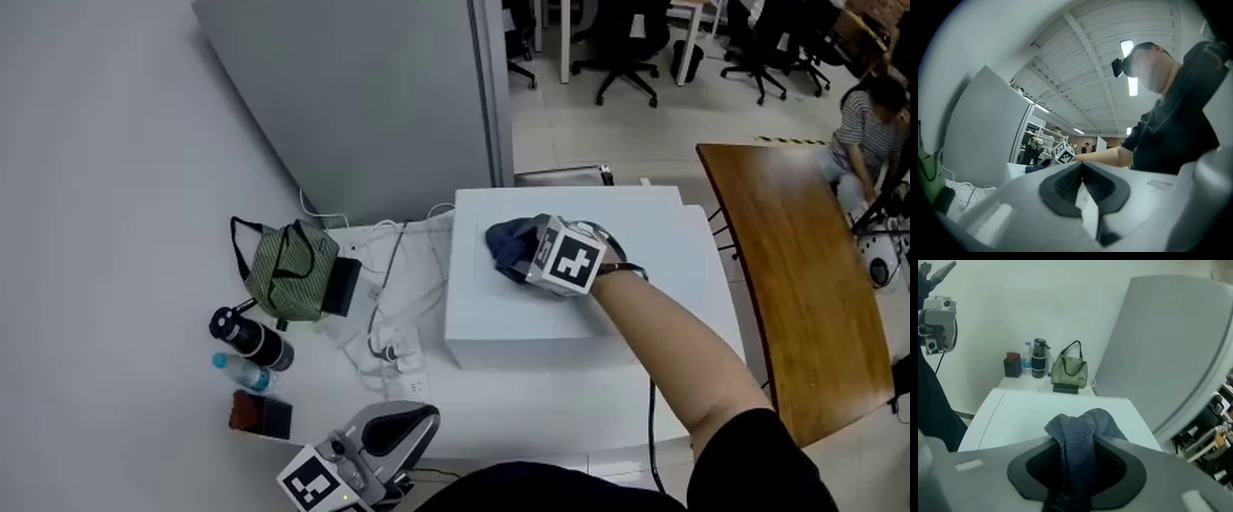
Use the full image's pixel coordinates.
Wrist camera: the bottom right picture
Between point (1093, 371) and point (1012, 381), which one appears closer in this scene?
point (1012, 381)

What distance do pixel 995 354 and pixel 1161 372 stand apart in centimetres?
92.5

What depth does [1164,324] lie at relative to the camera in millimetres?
263

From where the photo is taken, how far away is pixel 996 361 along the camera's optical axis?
0.587m

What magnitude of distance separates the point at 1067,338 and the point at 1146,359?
0.462 metres

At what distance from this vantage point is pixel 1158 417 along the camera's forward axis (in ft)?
1.074

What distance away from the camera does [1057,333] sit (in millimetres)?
568

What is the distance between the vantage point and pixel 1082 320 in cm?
54.4

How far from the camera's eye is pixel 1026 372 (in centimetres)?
63.1

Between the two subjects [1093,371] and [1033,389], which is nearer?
[1033,389]

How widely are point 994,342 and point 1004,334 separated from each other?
0.305 ft

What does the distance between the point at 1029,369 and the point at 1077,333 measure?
0.384 m

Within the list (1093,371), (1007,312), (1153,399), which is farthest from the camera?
(1093,371)

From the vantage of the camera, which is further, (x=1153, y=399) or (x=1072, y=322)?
(x=1072, y=322)

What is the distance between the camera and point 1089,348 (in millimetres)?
638

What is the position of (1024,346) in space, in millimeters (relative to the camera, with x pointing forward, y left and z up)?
(576, 326, 249)

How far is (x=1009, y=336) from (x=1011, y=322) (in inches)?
3.48

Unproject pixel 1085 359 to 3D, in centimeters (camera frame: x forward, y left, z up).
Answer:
(67.9, -6.8, 18.4)

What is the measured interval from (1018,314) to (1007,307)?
0.284ft

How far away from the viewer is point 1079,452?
0.084 m

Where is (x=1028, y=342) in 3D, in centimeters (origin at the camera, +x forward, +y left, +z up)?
(54.0, 27.8, 25.6)

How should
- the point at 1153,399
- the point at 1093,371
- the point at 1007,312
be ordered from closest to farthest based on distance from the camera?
the point at 1153,399, the point at 1007,312, the point at 1093,371

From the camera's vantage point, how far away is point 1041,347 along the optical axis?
0.542 meters
